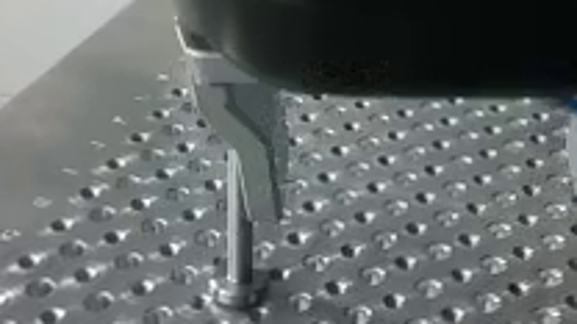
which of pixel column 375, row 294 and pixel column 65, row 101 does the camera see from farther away Pixel column 65, row 101 sits farther back.
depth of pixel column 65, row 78 That's 15.5 inches.
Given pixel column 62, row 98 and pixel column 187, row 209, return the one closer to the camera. Should be pixel column 187, row 209.
